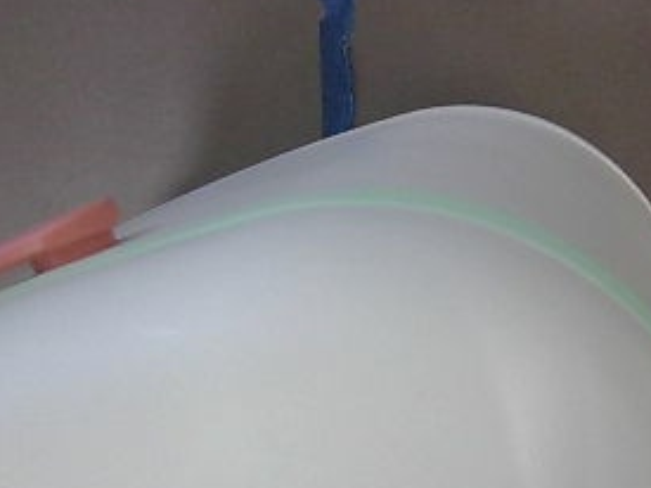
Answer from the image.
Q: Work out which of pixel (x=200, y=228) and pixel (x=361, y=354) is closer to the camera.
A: pixel (x=361, y=354)
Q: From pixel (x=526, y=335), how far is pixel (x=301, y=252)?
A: approximately 0.033 meters
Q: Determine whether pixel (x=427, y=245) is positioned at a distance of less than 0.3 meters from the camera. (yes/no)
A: yes
